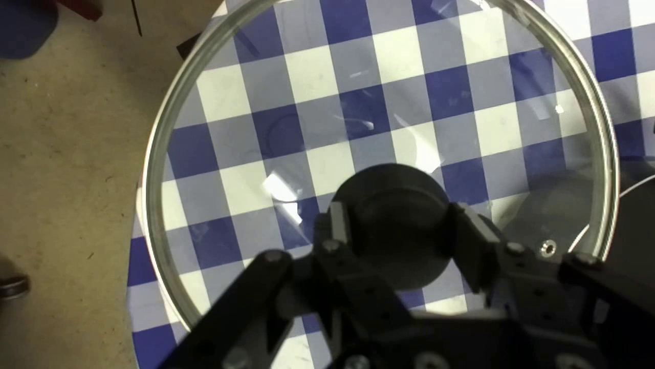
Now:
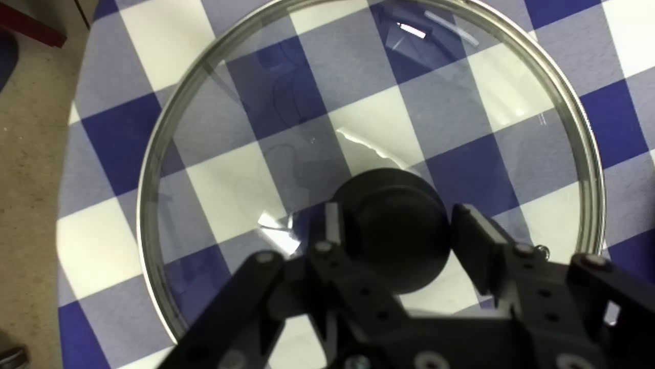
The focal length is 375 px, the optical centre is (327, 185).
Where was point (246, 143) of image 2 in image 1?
[256, 160]
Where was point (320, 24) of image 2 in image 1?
[309, 98]
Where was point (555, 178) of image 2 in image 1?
hidden
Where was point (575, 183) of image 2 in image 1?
hidden
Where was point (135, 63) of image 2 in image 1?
[199, 104]
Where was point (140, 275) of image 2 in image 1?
[183, 227]
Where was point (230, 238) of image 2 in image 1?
[241, 210]
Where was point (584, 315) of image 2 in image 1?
on the gripper
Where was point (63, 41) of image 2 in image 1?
[98, 16]
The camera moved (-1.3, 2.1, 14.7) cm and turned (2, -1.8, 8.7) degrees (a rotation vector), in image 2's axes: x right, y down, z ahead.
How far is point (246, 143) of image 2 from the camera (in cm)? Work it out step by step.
Match in image 1: (256, 160)
Lens distortion: small
With the camera's turn undone = (256, 160) rotated by (-2, 1.8, -8.7) degrees = (266, 183)
Disparity in y = 183 − 143 = 40 px
Pixels from centre = 183 − 185 = -2 px
Depth = (focal length × move down − pixels from centre × move ahead) ÷ disparity = (375 × 2.1 − (-2) × 14.7) ÷ 40 = (787.5 − (-29.4)) ÷ 40 = 816.9 ÷ 40 = 20.4 cm
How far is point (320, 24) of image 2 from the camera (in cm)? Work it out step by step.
Match in image 1: (309, 98)
Lens distortion: small
With the camera's turn undone = (309, 98) rotated by (-2, 1.8, -8.7) degrees = (309, 115)
Disparity in y = 115 − 24 = 91 px
Pixels from centre = 115 − 185 = -70 px
Depth = (focal length × move down − pixels from centre × move ahead) ÷ disparity = (375 × 2.1 − (-70) × 14.7) ÷ 91 = (787.5 − (-1029)) ÷ 91 = 1816.5 ÷ 91 = 20.0 cm
